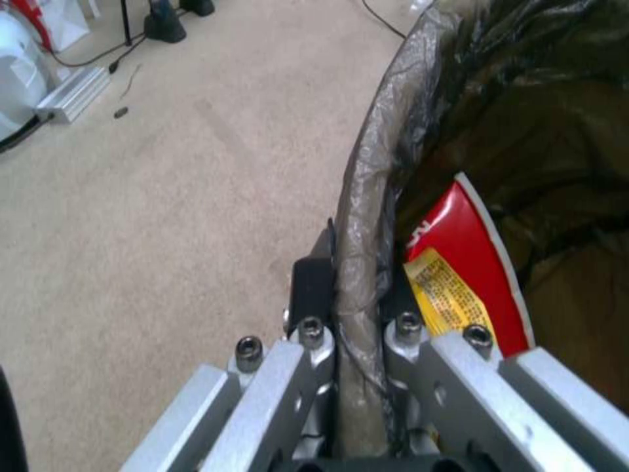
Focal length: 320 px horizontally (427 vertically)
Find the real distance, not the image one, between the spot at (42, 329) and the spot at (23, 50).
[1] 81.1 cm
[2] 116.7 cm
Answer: 1
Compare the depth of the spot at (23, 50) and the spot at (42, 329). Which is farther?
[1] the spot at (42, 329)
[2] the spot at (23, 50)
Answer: 2
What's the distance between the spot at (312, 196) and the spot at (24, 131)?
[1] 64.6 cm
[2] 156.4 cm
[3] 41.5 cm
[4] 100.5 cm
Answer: 4
